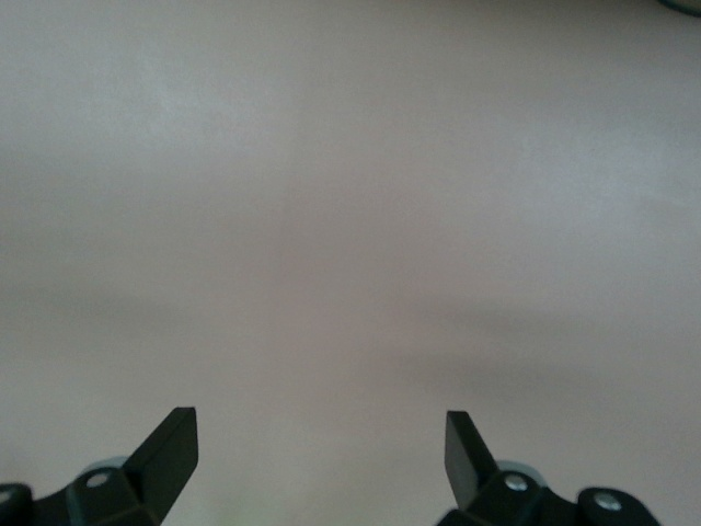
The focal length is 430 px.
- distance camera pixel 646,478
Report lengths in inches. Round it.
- Roughly 25 in
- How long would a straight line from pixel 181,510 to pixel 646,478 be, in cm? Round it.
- Roughly 71 cm
